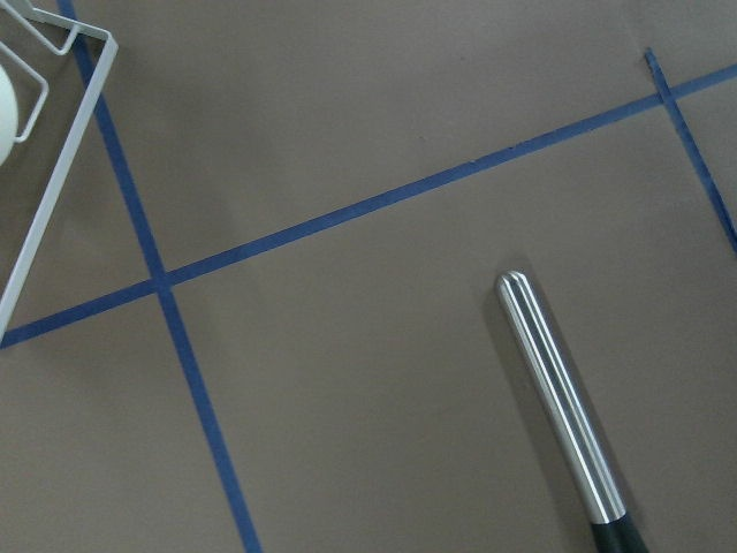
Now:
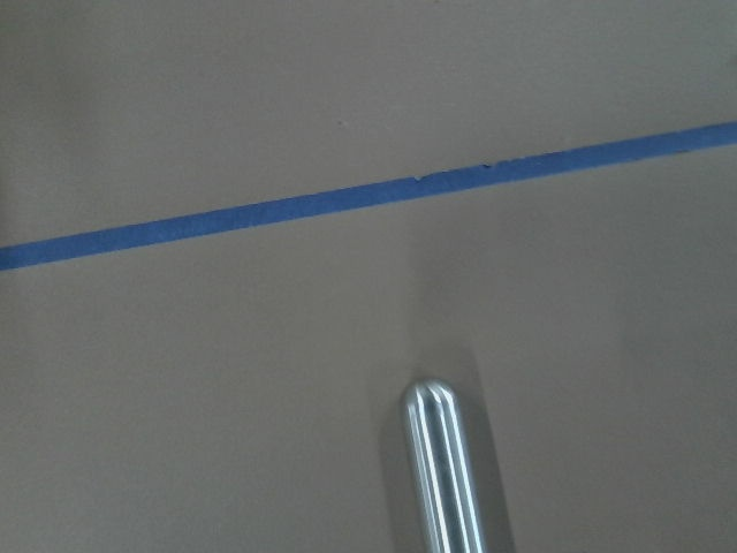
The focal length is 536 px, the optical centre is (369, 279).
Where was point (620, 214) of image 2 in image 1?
[591, 161]
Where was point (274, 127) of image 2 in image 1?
[383, 146]
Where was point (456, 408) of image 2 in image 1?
[527, 281]
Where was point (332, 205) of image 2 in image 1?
[427, 186]
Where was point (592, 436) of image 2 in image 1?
[605, 290]
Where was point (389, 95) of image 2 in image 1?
[446, 116]
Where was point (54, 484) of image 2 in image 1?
[299, 382]
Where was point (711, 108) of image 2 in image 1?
[628, 92]
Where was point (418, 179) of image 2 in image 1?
[473, 161]
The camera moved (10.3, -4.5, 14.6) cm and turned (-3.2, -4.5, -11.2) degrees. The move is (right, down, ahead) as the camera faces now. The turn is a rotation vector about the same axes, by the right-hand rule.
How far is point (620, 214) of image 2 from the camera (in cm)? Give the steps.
Match in image 1: (591, 161)
Lens distortion: small
Without the rotation = (591, 161) rotated by (3.2, 4.5, 11.2) degrees = (668, 176)
Parallax in x = 668 - 620 = 48 px
Pixels from centre = 668 - 369 = 299 px
Depth = (focal length * move right - pixels from centre * move ahead) / parallax = (536 * 10.3 - 299 * 14.6) / 48 = (5520.8 - 4365.4) / 48 = 1155.4 / 48 = 24.1 cm
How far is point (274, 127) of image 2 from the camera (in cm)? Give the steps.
Match in image 1: (383, 146)
Lens distortion: small
Without the rotation = (383, 146) rotated by (3.2, 4.5, 11.2) degrees = (455, 122)
Parallax in x = 455 - 274 = 181 px
Pixels from centre = 455 - 369 = 86 px
Depth = (focal length * move right - pixels from centre * move ahead) / parallax = (536 * 10.3 - 86 * 14.6) / 181 = (5520.8 - 1255.6) / 181 = 4265.2 / 181 = 23.6 cm
